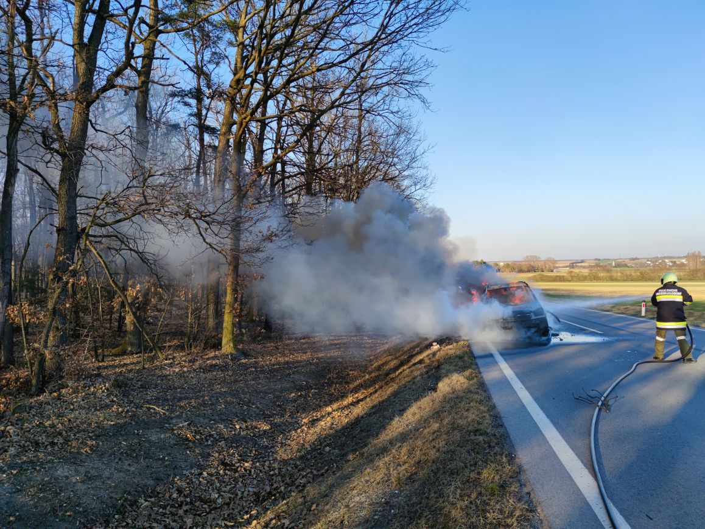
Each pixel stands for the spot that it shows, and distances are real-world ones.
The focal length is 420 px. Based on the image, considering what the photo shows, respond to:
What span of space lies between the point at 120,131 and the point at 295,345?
818cm

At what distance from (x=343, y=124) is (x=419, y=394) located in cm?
813

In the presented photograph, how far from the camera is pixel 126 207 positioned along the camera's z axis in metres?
7.12

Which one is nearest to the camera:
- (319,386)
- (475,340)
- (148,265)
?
(148,265)

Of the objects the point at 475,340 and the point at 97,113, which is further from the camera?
the point at 475,340

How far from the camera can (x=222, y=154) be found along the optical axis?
9961 mm

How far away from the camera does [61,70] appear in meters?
6.78

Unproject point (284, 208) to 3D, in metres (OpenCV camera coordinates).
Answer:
(-1.98, -1.63, 12.15)

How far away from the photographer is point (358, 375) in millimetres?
10594

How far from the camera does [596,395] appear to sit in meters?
5.86

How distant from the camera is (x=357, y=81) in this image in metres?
9.91

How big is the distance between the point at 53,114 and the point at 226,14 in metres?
5.00

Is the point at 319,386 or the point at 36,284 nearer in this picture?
the point at 319,386

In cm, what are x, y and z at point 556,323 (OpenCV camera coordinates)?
(718, 208, 1467)

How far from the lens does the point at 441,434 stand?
15.2ft

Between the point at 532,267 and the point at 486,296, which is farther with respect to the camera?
the point at 532,267

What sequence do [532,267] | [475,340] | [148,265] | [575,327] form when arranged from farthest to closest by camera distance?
[532,267] > [575,327] > [475,340] > [148,265]

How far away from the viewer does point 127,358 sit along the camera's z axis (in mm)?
9281

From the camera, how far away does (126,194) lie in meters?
7.21

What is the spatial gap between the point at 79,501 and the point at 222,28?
9.18 meters

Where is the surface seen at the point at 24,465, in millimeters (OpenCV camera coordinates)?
(-3408, 2088, 4340)

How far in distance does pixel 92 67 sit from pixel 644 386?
33.2 feet

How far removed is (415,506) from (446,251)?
1197 centimetres
